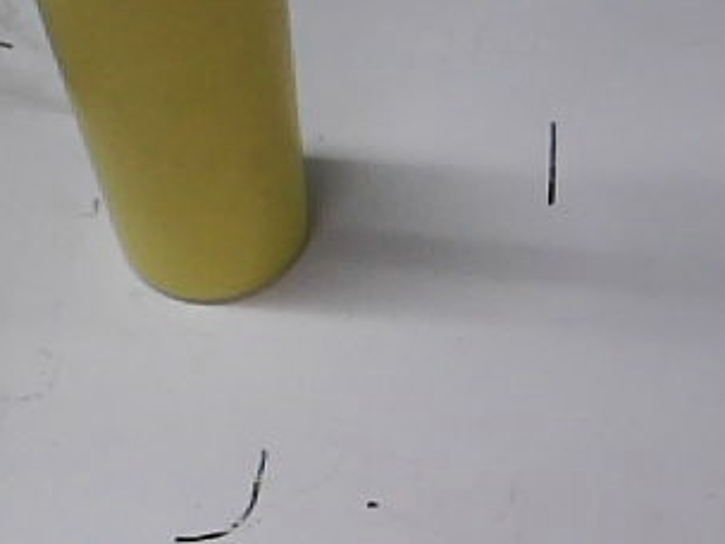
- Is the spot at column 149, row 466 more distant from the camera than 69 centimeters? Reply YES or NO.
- NO
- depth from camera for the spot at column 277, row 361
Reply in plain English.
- Along the camera's viewing axis, the spot at column 277, row 361 is 37.6 centimeters out.
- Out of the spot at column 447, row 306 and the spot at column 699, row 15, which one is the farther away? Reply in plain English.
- Of the spot at column 447, row 306 and the spot at column 699, row 15, the one farther from the camera is the spot at column 699, row 15.
